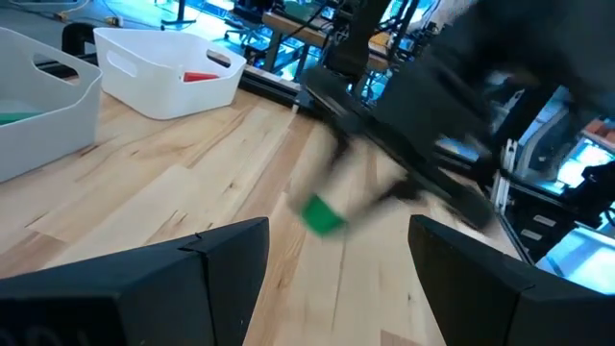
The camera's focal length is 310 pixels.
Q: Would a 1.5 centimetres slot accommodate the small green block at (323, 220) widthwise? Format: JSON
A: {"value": false}
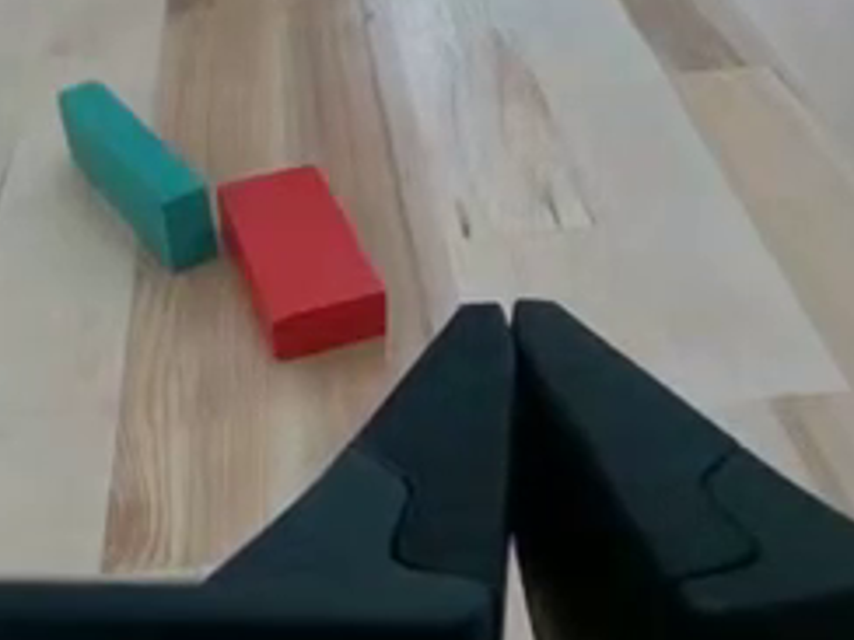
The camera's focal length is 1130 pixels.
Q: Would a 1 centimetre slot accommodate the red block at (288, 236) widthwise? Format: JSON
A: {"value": false}
